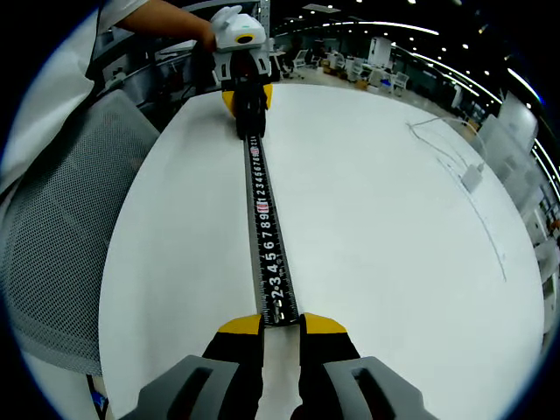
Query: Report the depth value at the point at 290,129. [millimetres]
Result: It's roughly 285 mm from the lens.
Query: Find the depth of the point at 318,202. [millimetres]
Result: I'd say 185 mm.
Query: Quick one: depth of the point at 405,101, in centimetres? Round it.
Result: Approximately 268 cm.
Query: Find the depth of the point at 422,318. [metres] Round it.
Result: Maybe 0.12 m.
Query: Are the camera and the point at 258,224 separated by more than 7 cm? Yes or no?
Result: Yes
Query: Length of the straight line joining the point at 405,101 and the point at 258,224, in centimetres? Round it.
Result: Estimated: 450 cm.
